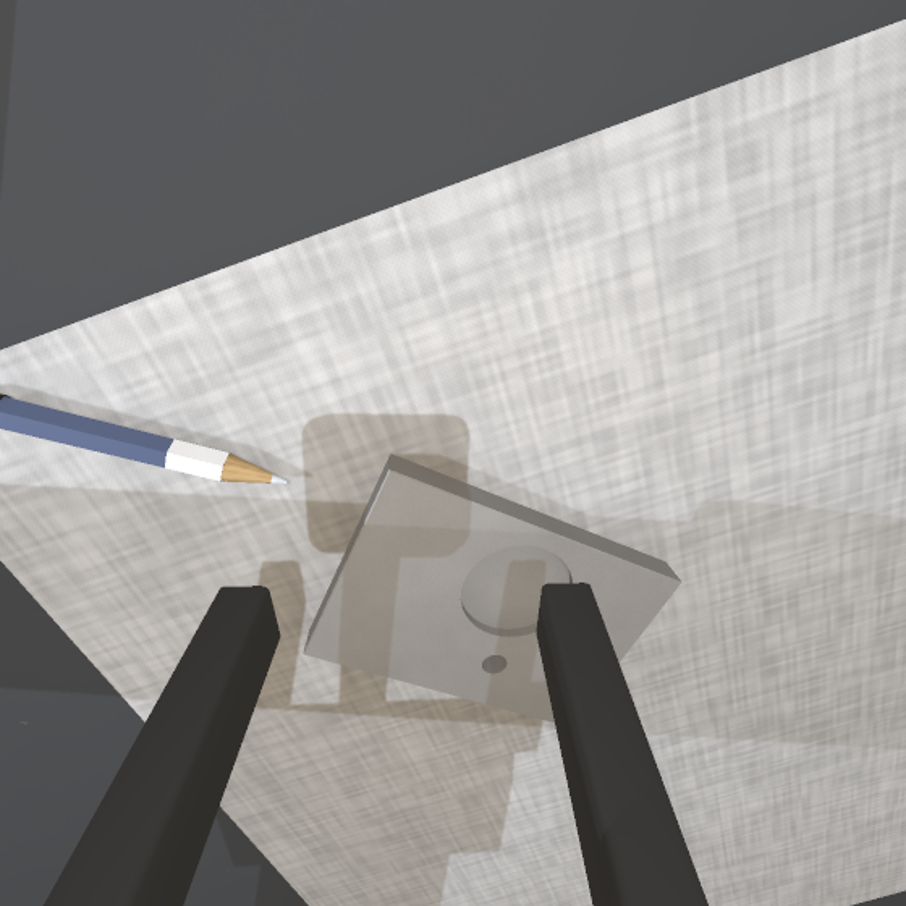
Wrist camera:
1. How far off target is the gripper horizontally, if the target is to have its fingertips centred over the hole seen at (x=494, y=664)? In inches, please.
Approx. 2.5 inches.
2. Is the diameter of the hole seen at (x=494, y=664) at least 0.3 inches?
Yes.
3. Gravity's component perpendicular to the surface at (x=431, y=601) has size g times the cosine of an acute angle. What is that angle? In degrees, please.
Approx. 0°.
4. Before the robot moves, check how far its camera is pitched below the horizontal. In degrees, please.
Approx. 66°.
